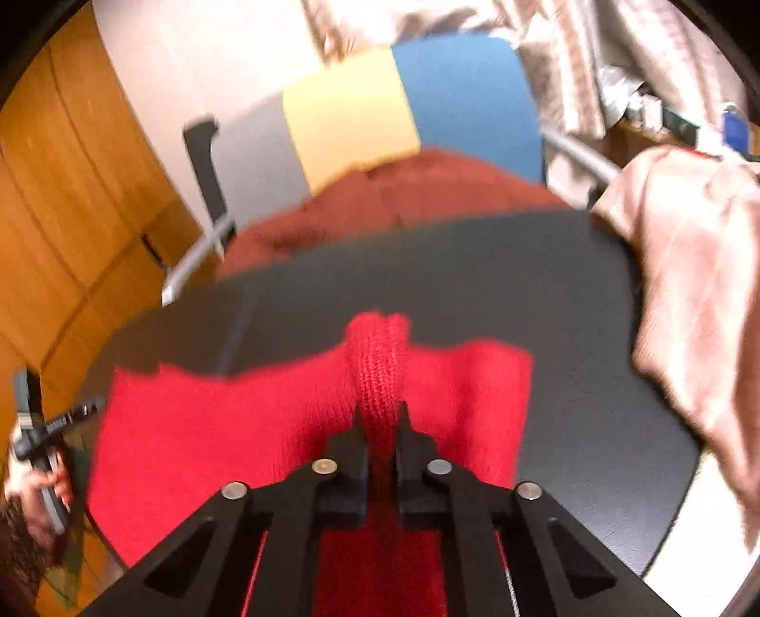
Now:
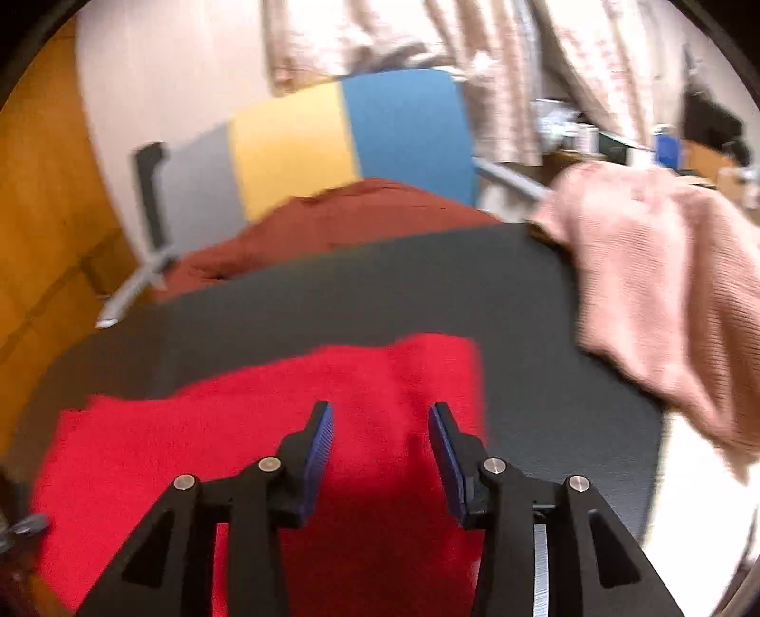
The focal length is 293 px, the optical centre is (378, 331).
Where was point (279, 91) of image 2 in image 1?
[329, 60]
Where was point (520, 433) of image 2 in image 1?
[560, 452]
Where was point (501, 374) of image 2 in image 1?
[553, 386]
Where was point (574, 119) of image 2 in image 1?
[637, 89]
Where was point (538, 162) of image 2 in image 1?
[602, 133]
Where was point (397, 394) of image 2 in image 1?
[449, 404]
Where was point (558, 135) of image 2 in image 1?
[622, 107]
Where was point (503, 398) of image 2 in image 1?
[551, 413]
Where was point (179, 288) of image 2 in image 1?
[240, 260]
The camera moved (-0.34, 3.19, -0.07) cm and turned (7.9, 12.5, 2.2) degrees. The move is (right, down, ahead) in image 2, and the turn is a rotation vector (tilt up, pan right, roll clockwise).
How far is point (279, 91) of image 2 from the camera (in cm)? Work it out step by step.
In image 1: (329, 60)
Lens distortion: too large to triangulate
Depth ~ 76.6 cm
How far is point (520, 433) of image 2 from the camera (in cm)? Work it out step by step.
In image 1: (560, 452)
Lens distortion: too large to triangulate
Depth ~ 16.5 cm
